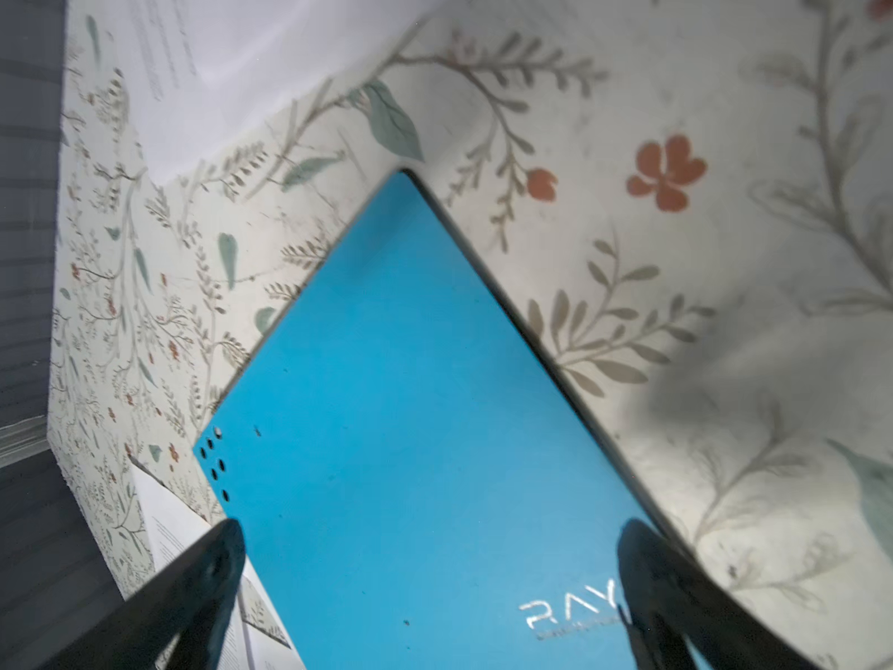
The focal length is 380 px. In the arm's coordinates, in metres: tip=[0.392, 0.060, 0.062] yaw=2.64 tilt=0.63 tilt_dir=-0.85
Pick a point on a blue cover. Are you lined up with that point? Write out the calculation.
Blue cover: pixel (431, 501)
Going straight down, the gripper lands at: (506, 446)
Offset right in the image ~ -0.029 m
Offset up in the image ~ -0.032 m
Image right, in the arm's axes = (cos(yaw), sin(yaw)) = (cos(2.64), sin(2.64)) = (-0.877, 0.481)
Image up, in the arm's axes = (-sin(yaw), cos(yaw)) = (-0.481, -0.877)
Move = offset right * image right + offset up * image up = -0.029 * (-0.877, 0.481) + (-0.032) * (-0.481, -0.877) = (0.041, 0.014) m
Goal = tip + move = (0.392, 0.060) + (0.041, 0.014) = (0.433, 0.074) m
Length of the move = sqrt(0.041**2 + 0.014**2) = 0.043 m
Lined up (within 0.02 m)? 0.043 >= 0.02, so no
